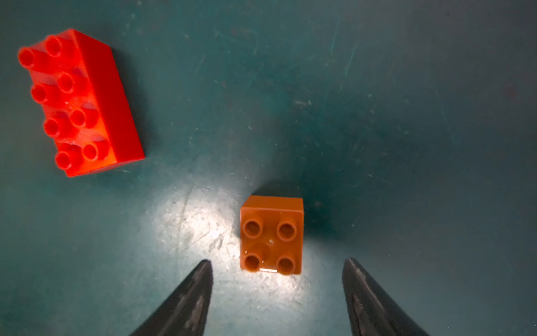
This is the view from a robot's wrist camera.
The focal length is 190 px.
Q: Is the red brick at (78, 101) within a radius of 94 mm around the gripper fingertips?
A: no
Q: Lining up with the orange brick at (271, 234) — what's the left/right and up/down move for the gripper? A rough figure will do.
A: Just 0 mm right and 18 mm up.
